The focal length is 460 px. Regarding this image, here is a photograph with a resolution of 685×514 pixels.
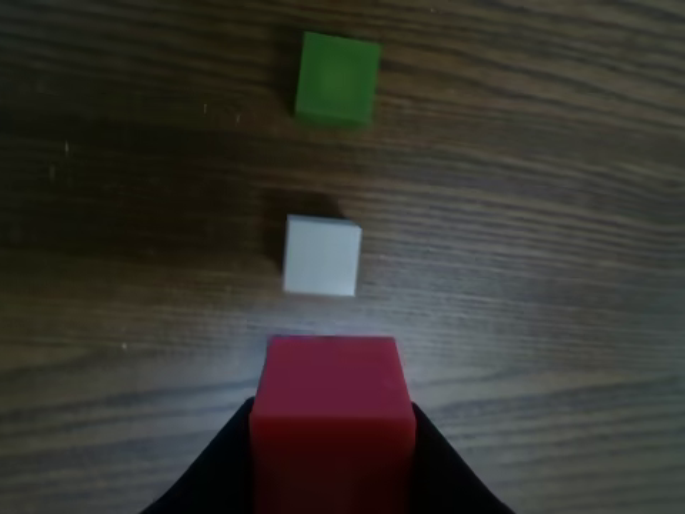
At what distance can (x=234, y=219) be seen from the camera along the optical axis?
18.6cm

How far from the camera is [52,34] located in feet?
0.54

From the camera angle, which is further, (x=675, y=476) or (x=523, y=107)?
(x=675, y=476)

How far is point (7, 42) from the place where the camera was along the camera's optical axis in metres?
0.16

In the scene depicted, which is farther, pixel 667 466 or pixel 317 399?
pixel 667 466

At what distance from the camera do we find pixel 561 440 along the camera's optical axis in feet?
0.74

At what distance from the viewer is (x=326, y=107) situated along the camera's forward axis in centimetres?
15.8

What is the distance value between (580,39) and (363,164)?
106mm

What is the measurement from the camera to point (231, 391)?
0.646ft

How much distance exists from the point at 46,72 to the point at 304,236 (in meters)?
0.11

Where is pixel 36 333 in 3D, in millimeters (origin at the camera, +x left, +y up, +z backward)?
(123, -31, -180)

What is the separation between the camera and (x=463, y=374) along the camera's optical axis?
8.36 inches

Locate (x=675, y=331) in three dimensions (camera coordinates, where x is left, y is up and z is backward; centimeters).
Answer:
(-16.0, -3.6, -22.6)

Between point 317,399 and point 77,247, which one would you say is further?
point 77,247

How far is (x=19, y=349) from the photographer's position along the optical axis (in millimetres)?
180

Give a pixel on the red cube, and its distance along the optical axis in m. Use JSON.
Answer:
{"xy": [331, 407], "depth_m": 0.078}

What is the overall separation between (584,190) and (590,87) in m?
0.04
